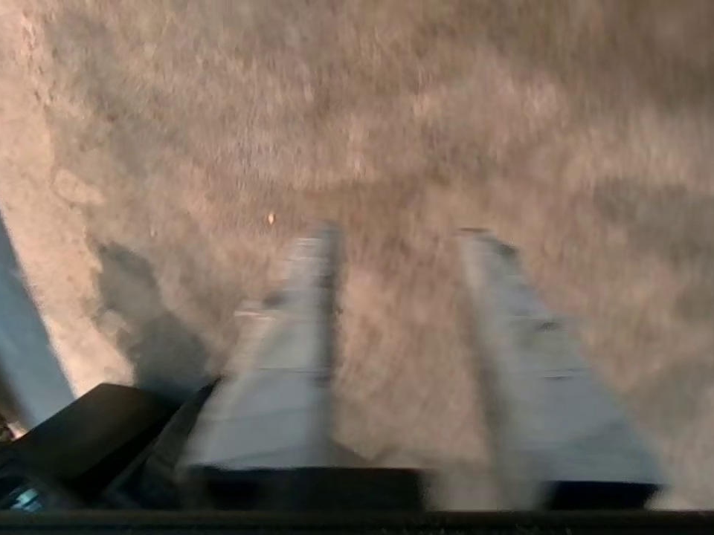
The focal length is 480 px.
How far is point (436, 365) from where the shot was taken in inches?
12.32

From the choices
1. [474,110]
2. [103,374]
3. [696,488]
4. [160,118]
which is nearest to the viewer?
[474,110]

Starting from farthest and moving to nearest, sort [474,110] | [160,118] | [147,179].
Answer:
1. [147,179]
2. [160,118]
3. [474,110]

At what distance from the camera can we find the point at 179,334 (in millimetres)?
490

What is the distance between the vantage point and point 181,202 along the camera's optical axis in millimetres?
373

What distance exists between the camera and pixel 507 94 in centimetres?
20.7

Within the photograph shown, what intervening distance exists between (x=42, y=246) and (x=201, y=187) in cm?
33.8

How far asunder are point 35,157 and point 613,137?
49.8cm

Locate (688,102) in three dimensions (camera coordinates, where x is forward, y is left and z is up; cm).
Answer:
(17.4, -12.1, 6.0)

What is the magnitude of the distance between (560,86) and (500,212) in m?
0.063

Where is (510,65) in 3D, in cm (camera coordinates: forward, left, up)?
(20.0, -6.4, 8.4)

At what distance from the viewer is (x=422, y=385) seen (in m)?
0.330

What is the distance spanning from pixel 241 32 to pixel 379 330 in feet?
0.651

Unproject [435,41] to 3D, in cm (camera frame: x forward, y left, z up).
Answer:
(21.2, -3.5, 9.9)

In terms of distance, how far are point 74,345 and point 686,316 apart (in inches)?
28.77

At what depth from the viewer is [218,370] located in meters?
0.488

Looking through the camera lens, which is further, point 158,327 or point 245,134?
point 158,327

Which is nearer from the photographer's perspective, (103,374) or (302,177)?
(302,177)

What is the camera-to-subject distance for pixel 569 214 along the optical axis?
0.715 feet

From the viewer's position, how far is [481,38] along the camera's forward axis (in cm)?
20.1

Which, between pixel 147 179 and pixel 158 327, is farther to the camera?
pixel 158 327

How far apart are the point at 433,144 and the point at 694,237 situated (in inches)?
4.66

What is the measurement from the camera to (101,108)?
1.206 ft
